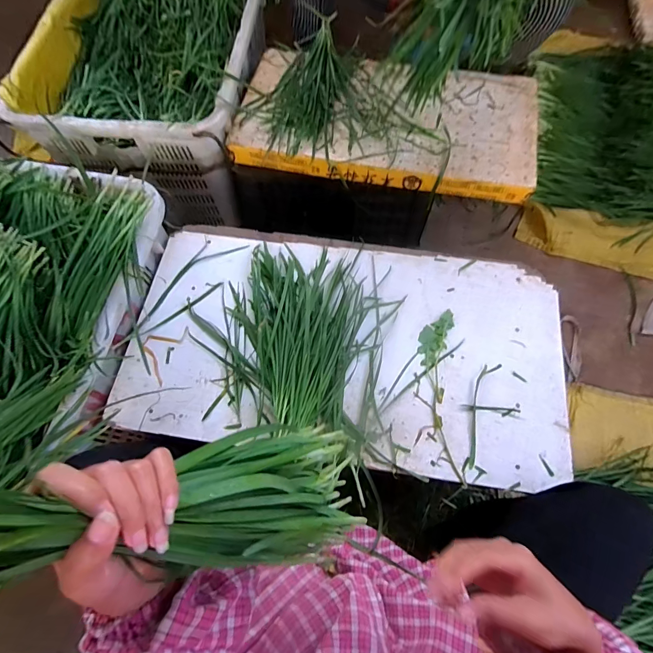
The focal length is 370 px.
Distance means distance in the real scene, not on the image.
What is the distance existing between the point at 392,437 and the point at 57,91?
1.038 metres

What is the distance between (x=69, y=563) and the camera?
16.6 centimetres

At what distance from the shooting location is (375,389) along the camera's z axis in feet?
1.881

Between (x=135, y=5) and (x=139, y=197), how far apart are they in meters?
0.695

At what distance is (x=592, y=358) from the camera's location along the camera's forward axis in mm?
845

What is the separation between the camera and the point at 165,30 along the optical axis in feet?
3.103

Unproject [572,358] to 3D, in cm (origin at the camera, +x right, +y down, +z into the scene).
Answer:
(58.2, 7.8, 85.0)

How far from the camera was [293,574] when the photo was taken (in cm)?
42.0

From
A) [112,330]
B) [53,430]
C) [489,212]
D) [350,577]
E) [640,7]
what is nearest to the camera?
[350,577]

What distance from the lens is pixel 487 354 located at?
59.4 cm

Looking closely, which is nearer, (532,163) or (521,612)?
(521,612)

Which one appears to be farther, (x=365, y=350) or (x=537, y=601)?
(x=365, y=350)

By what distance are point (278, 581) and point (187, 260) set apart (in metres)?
0.532

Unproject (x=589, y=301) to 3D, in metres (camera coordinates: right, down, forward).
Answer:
(0.662, -0.061, 0.911)

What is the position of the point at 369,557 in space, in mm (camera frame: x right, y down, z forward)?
(58, 309, 473)

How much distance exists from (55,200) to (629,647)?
88.3 cm

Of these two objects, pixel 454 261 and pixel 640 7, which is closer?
pixel 454 261

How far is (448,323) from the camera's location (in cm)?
61.1

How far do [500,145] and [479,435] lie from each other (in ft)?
1.898

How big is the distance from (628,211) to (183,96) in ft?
3.745

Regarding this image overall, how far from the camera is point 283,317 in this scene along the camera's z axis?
607 mm

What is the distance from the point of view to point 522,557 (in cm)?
25.4

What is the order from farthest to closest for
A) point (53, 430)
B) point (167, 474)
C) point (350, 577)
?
point (53, 430) → point (350, 577) → point (167, 474)
